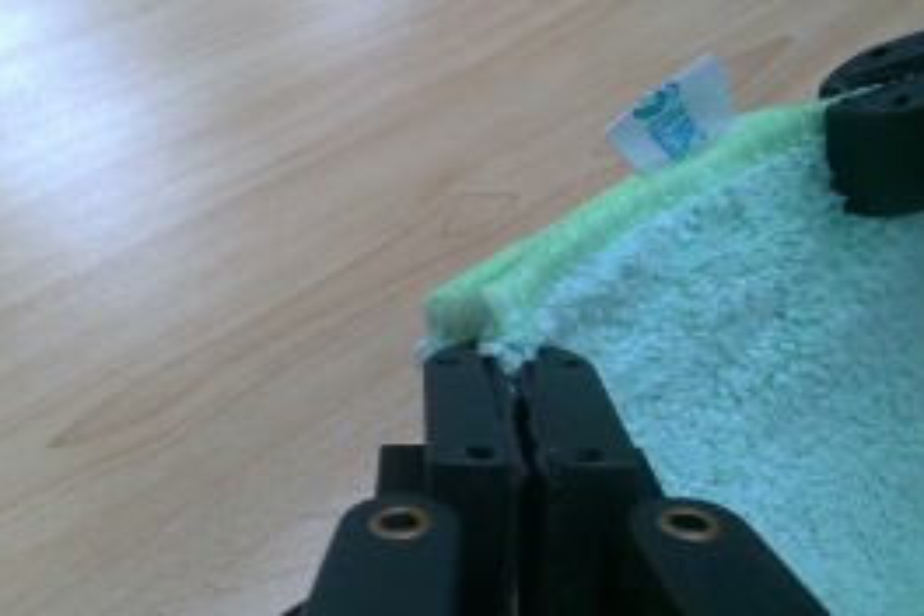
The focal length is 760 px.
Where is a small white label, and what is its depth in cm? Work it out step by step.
Position in the image: (673, 113)
Opposite edges: (621, 155), (726, 85)
Apparent size = sqrt((726 - 621)^2 + (155 - 85)^2) = 126 px
Physical size ≈ 2.1 cm
Distance = focal length * physical size / apparent size = 760 * 2.1 / 126 = 12.7 cm
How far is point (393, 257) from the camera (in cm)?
22.9
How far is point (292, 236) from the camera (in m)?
0.230
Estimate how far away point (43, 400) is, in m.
0.190
